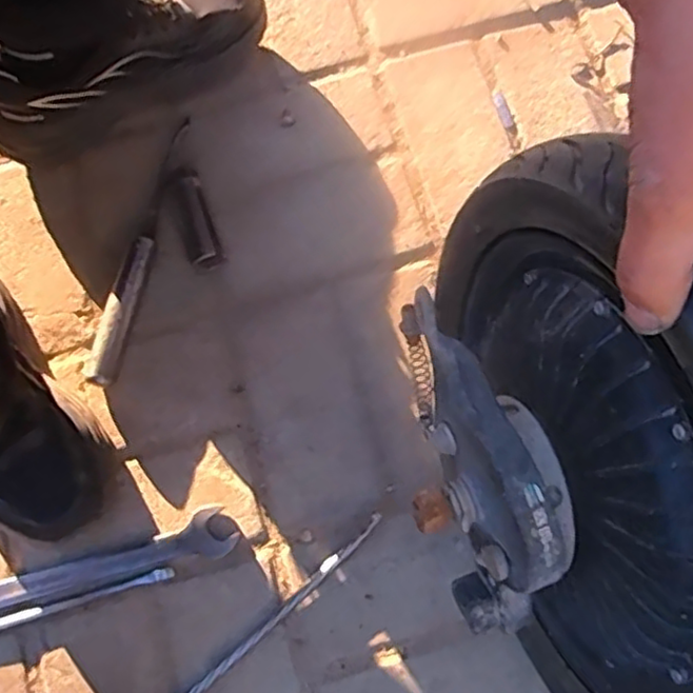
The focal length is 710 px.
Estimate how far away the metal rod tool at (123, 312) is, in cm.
60.2
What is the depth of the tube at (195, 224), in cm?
61.9
